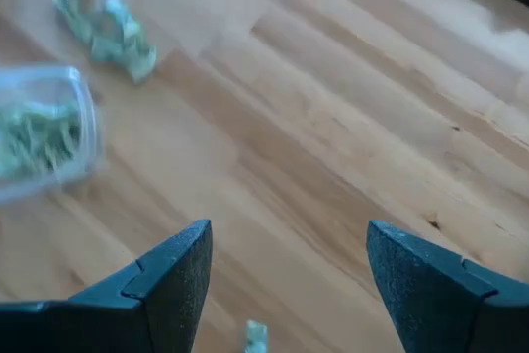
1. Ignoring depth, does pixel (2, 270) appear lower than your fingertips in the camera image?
yes
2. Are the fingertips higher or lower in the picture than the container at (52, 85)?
lower
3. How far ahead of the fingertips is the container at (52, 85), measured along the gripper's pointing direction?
8.7 in
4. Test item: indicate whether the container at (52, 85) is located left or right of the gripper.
left
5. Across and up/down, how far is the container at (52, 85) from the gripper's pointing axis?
left: 8.4 in, up: 1.2 in
